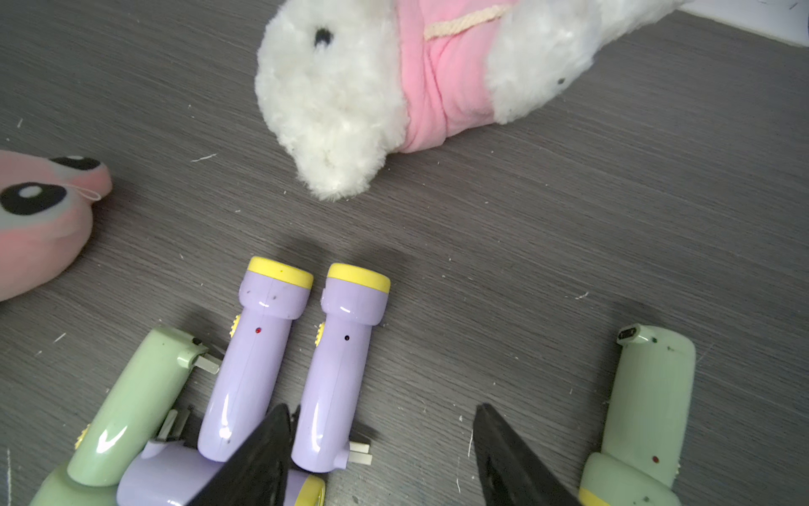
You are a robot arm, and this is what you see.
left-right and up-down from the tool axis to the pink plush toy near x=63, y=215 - 21.6 cm left, then 2.7 cm up.
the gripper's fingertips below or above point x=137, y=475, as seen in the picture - Above.
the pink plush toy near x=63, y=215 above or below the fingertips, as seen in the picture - Above.
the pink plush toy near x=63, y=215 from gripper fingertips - 24.5 cm.
